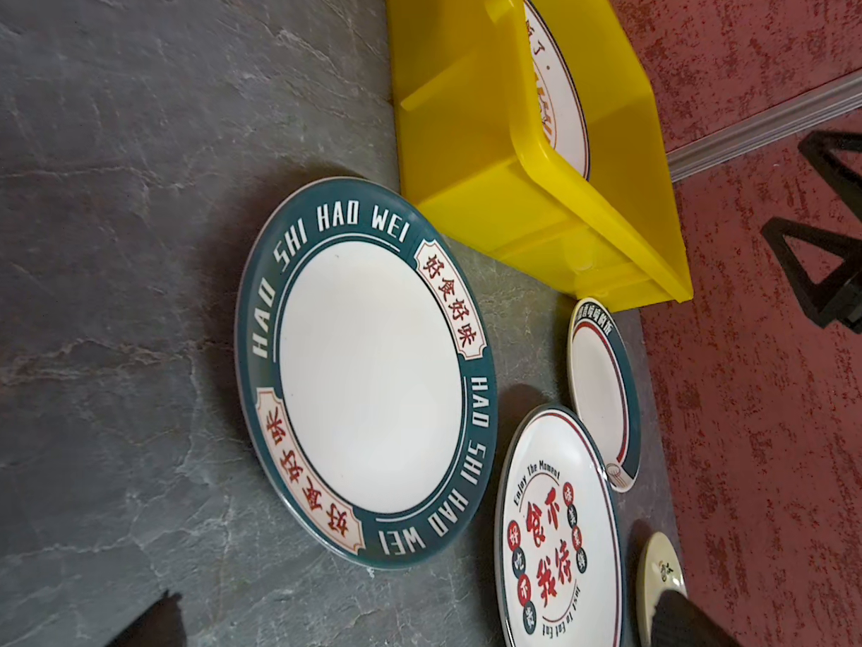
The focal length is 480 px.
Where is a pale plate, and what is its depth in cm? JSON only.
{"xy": [364, 359], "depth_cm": 24.2}
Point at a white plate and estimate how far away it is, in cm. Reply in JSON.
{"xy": [600, 361], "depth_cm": 51.2}
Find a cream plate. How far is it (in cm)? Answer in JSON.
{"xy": [661, 571], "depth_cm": 50.8}
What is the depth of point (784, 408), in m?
0.646
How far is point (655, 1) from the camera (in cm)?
48.6
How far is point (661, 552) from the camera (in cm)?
51.9
